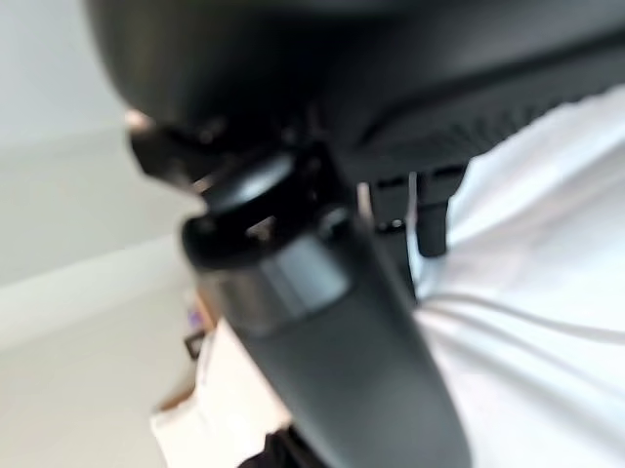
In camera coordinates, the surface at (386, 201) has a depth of 4.5 inches.
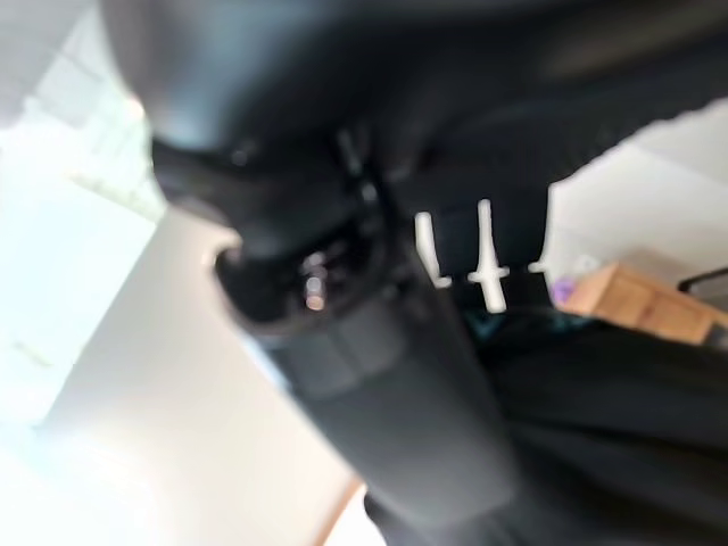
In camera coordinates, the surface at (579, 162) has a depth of 2.8 inches.
